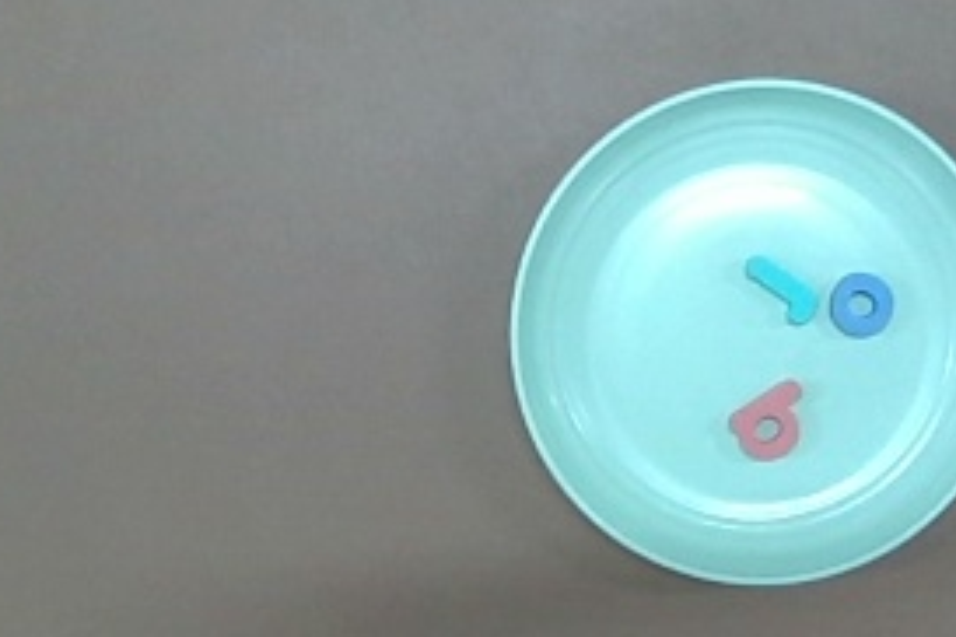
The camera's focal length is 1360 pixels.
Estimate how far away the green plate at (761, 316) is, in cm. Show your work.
Physical size ≈ 19.5 cm
Edges: (765, 82), (765, 582)
Size in pixels = 582 - 82 = 500 px
Distance = focal length × physical size / size in pixels = 1360 × 19.5 / 500 = 53.0 cm
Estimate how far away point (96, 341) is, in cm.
56.1
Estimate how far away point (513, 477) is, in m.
0.562
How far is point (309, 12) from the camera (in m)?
0.544
